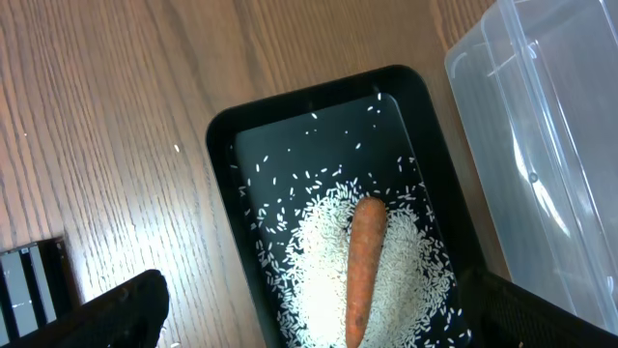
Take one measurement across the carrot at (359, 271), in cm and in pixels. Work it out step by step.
True size ≈ 2.3 cm
Edges: (348, 270), (375, 274)
Size in the image = √((375 - 348)² + (274 - 270)²) = 27 px
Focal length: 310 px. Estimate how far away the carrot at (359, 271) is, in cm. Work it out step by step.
Distance from the camera = focal length · true size / size in the image = 310 · 2.3 / 27 = 26.4 cm
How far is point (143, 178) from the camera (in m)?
0.27
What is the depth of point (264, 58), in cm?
28.9
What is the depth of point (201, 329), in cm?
26.0
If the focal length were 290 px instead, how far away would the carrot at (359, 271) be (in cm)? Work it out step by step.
Distance from the camera = focal length · true size / size in the image = 290 · 2.3 / 27 = 24.7 cm
